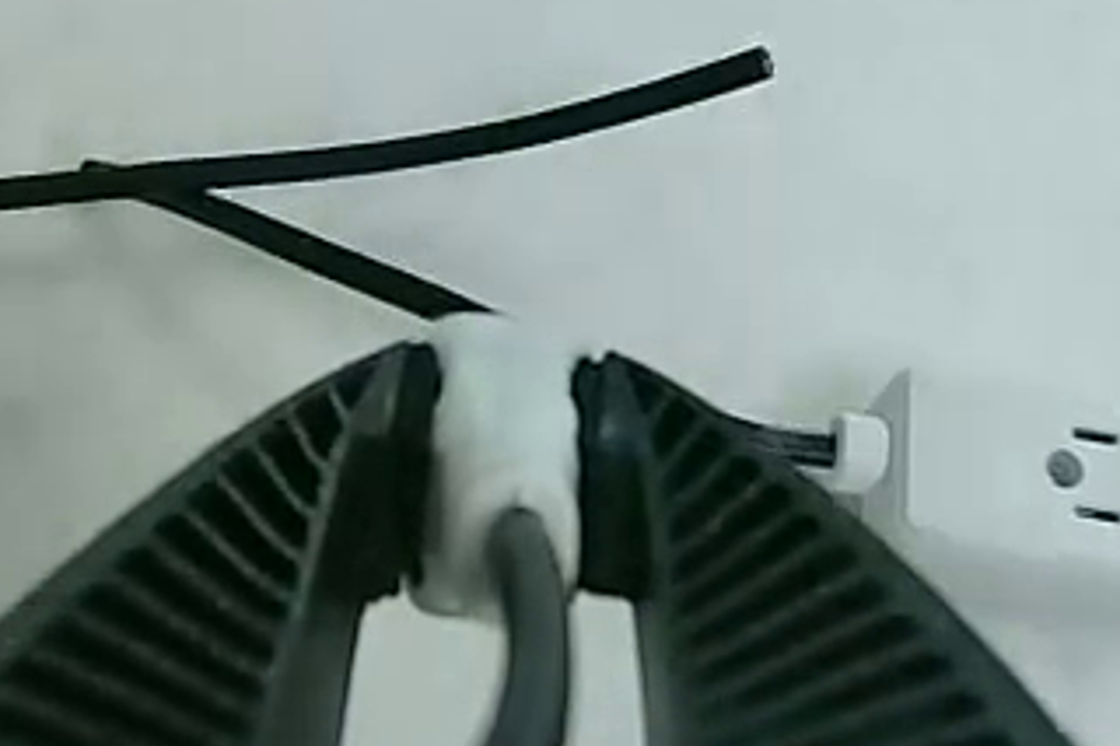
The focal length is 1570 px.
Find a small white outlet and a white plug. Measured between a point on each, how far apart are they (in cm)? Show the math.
Small white outlet: pixel (1048, 488), depth: about 22.5 cm
White plug: pixel (495, 488), depth: about 12.1 cm
Offset across the image: about 7.6 cm
Depth offset = 22.5 - 12.1 = 10.4 cm
Distance = sqrt(offset across the image^2 + depth offset^2) = sqrt(7.6^2 + 10.4^2) = 12.9 cm
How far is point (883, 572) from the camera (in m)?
0.102
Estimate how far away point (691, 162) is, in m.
0.268
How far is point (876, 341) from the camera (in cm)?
25.5
